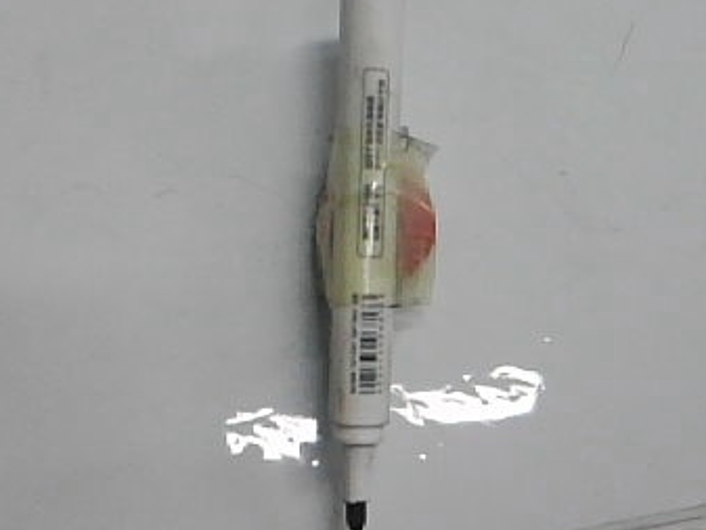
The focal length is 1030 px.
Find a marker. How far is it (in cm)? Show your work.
Pixel: (361, 191)
Edges: (326, 238), (398, 240)
Apparent size = √((398 - 326)² + (240 - 238)²) = 72 px
Real size ≈ 1.7 cm
Distance = focal length · real size / apparent size = 1030 · 1.7 / 72 = 24.3 cm
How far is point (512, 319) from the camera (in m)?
0.271
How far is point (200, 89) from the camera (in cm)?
26.0
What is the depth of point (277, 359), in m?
0.261
